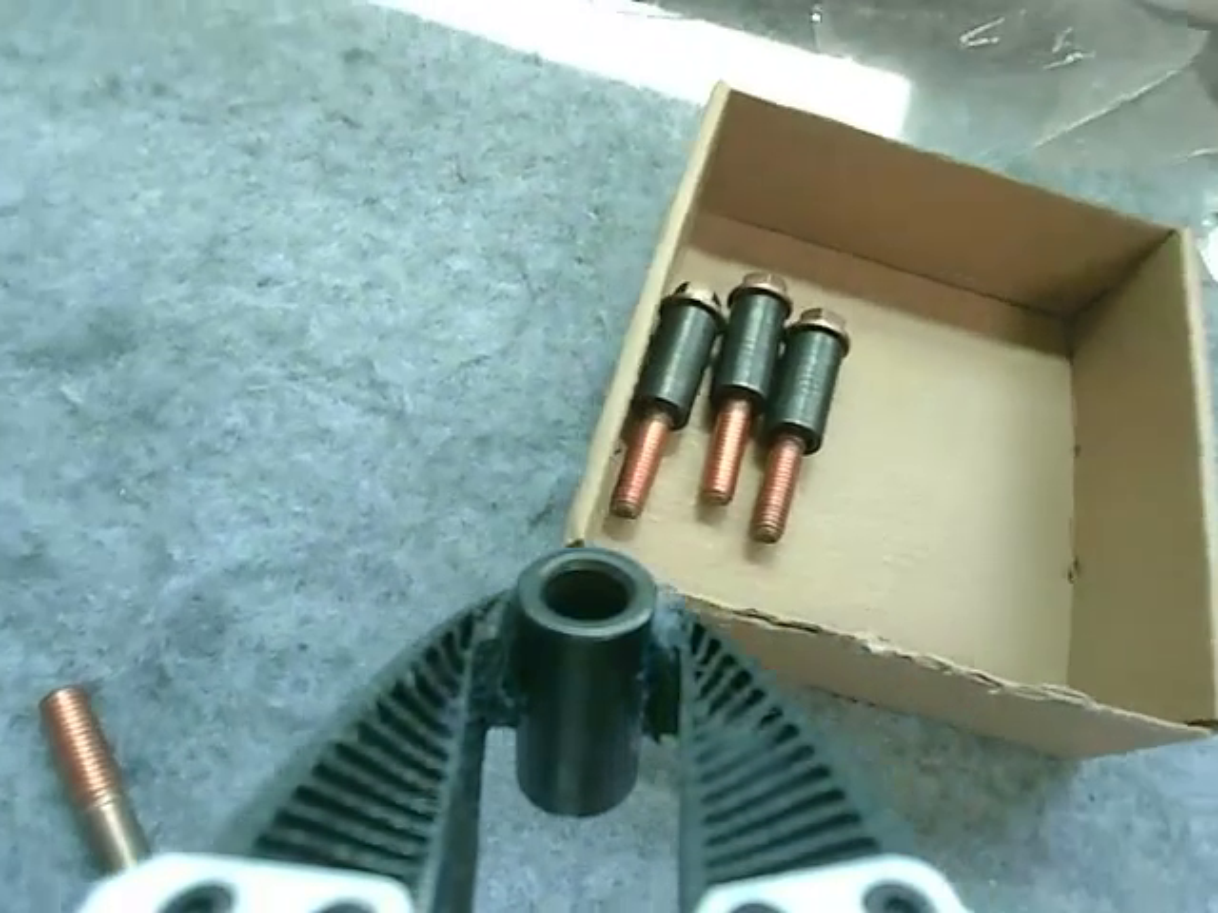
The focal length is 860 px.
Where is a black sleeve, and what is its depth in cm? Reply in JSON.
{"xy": [579, 714], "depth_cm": 11.4}
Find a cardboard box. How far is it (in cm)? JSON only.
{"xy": [1125, 476], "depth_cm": 24.3}
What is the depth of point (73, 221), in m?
0.249
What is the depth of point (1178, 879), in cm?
22.1
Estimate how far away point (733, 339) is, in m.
0.252
